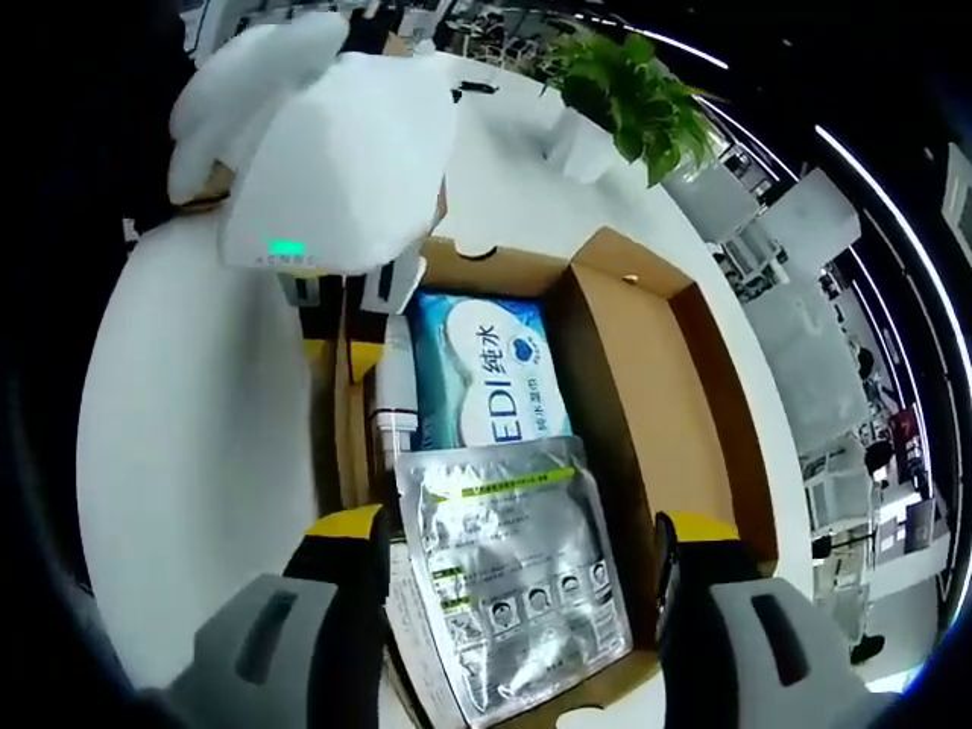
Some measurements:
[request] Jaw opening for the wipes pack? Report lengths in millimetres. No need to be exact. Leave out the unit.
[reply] 89
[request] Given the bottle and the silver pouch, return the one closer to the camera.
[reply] silver pouch
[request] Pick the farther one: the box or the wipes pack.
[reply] box
